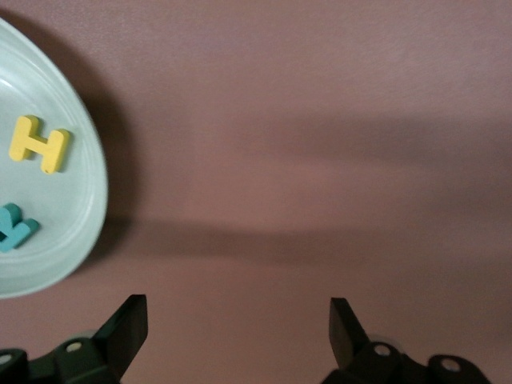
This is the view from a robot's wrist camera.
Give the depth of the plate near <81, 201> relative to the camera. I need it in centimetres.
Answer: About 22.2 cm
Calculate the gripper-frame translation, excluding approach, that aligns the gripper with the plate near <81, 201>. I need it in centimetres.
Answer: Left: 11.8 cm, then up: 5.3 cm
